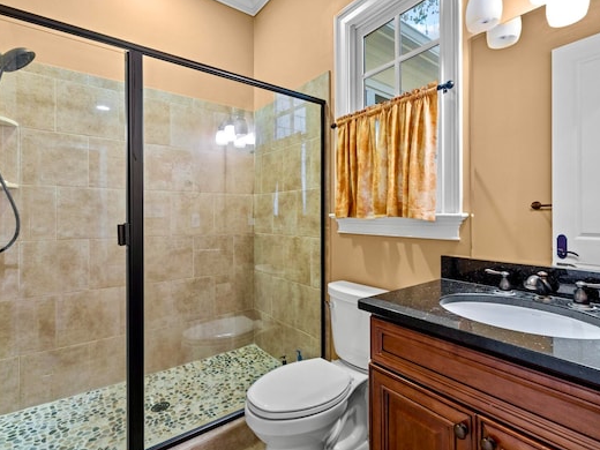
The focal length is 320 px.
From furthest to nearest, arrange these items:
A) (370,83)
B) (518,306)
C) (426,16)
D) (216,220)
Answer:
(216,220)
(370,83)
(426,16)
(518,306)

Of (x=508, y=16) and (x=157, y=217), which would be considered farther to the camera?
(x=157, y=217)

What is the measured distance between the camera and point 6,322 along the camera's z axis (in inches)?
68.0

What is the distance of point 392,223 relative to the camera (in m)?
1.58

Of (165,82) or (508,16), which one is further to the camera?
(165,82)

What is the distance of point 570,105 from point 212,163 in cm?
193

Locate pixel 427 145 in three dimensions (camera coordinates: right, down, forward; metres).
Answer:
(0.55, -0.34, 1.36)

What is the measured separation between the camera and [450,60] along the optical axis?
134cm

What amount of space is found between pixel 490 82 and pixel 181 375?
7.39 feet

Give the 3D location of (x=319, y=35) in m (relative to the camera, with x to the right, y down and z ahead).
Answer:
(0.12, -1.20, 2.05)

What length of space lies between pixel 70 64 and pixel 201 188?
38.1 inches

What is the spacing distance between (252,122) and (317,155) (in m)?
0.69

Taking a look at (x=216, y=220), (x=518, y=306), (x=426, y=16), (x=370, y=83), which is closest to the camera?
(x=518, y=306)

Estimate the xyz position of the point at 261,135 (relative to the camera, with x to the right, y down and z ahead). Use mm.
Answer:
(-279, -656, 2385)

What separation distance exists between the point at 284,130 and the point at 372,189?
0.89 metres

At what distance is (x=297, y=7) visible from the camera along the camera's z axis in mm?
2220

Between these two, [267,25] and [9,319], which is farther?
[267,25]

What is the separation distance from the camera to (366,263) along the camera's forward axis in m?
1.75

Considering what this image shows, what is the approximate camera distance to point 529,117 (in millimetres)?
1131

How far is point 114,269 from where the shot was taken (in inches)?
74.3

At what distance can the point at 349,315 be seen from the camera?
1.56 meters

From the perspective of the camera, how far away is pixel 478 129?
1.27 meters

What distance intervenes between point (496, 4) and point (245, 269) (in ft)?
6.63
